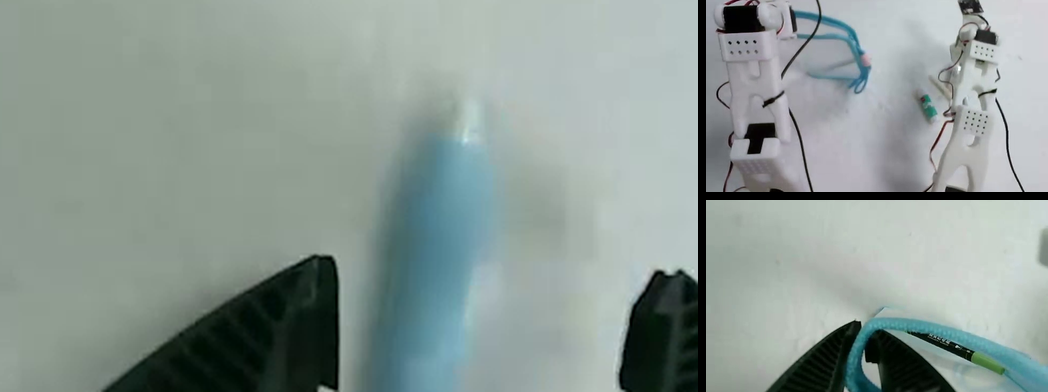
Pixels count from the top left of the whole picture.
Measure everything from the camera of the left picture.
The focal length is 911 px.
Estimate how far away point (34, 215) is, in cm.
14.7
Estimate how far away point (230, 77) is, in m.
0.147
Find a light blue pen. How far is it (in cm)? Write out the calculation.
Position in the image: (424, 326)
Edge pixels: (373, 370), (456, 384)
Span in pixels = sqrt((456 - 373)^2 + (384 - 370)^2) = 84 px
True span: about 1.4 cm
Depth = focal length * true span / span in pixels = 911 * 1.4 / 84 = 15.2 cm
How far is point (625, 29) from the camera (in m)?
0.152
